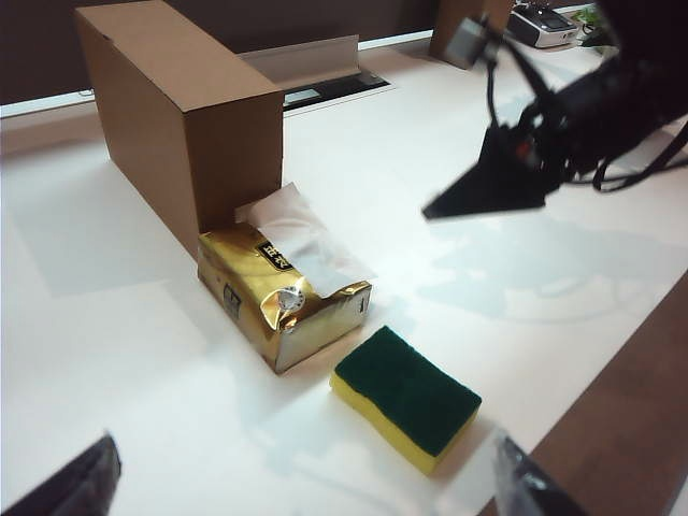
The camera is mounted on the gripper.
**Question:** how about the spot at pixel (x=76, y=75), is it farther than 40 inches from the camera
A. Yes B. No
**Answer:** B

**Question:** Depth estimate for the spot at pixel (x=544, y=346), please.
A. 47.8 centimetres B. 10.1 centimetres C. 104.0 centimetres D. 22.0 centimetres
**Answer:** A

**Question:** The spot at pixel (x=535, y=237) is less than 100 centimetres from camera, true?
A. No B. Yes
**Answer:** B

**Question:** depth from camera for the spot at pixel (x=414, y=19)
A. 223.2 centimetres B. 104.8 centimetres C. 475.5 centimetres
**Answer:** B

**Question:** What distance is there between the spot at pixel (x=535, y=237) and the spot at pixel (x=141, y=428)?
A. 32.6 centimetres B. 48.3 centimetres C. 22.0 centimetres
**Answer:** B

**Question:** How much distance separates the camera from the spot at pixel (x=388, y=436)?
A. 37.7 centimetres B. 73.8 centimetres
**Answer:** A

